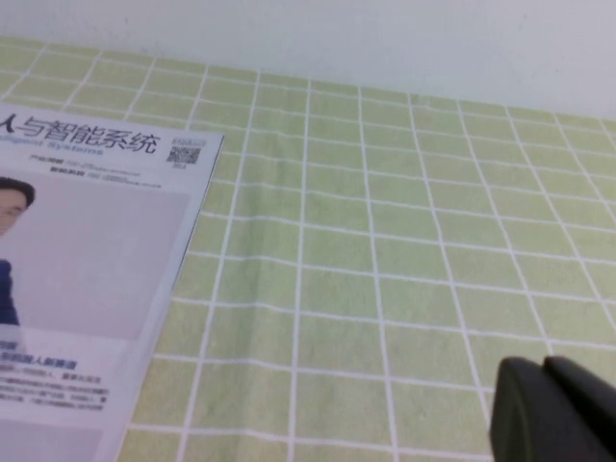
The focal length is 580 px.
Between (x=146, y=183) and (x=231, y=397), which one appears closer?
(x=231, y=397)

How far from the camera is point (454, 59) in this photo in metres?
0.555

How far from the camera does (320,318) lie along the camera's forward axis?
1.068 ft

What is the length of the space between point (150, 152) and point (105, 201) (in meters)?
0.068

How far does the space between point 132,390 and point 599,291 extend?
29.4cm

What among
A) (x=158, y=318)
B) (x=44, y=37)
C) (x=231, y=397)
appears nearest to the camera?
(x=231, y=397)

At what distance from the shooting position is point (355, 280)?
35.4 centimetres

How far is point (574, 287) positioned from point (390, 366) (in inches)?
6.05

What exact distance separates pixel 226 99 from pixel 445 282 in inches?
10.42

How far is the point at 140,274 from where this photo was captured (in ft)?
1.078

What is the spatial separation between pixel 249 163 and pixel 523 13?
0.293 metres

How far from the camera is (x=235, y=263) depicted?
0.351 m

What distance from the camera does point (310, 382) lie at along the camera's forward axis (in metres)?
0.290

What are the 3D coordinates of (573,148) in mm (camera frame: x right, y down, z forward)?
(248, -90, 536)

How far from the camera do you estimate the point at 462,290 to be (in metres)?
0.361

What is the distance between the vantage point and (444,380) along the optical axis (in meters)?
0.303

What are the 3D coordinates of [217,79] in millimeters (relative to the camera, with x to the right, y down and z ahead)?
(-80, -155, 539)

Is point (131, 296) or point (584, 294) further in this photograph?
point (584, 294)

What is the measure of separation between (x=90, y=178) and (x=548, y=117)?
1.432 ft

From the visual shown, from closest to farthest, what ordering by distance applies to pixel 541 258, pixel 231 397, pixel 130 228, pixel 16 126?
pixel 231 397, pixel 130 228, pixel 541 258, pixel 16 126

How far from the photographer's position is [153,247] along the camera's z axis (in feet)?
1.141

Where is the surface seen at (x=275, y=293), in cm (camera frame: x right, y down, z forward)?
(-1.6, 2.7, 33.5)
